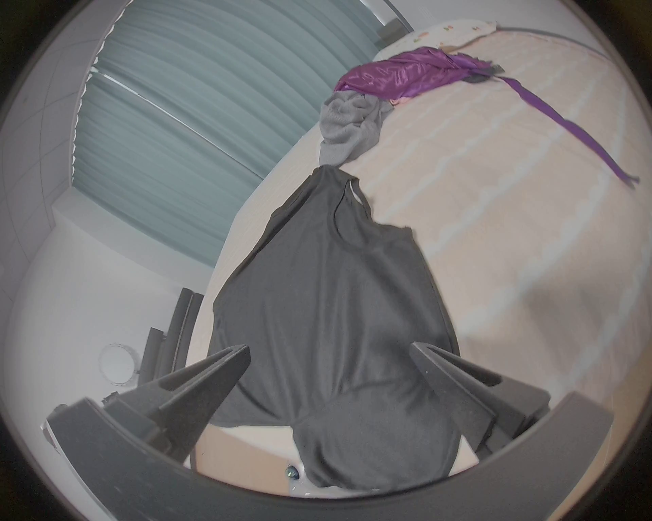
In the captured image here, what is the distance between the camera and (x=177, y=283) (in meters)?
1.902

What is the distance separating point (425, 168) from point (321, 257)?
190mm

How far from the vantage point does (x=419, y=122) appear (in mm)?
241

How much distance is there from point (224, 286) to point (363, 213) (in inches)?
21.72

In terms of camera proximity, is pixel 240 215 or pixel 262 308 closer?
pixel 262 308

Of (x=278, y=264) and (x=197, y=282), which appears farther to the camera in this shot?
(x=197, y=282)

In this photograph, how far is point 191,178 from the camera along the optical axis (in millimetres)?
1399

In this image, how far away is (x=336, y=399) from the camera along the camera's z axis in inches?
5.53

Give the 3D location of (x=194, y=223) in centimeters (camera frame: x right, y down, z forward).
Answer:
(-158.2, -46.5, 179.7)

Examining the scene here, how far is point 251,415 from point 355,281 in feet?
0.845

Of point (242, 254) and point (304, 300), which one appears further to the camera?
point (242, 254)

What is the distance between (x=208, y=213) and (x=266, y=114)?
1239 mm

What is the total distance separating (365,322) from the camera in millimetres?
164

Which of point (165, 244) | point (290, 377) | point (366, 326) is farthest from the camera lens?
point (165, 244)

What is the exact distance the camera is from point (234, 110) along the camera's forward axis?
3.449 ft

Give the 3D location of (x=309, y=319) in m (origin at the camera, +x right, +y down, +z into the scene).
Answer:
(-0.021, 0.074, 0.219)

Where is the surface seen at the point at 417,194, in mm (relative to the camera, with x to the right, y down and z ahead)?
(110, -80, 189)

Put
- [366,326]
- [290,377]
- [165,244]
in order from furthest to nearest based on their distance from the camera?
[165,244], [290,377], [366,326]

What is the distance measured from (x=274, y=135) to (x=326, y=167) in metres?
1.338

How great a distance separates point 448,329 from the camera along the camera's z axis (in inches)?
4.25

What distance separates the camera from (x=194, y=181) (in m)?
1.431

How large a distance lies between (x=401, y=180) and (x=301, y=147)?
80.4cm

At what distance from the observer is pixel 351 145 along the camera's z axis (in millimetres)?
309
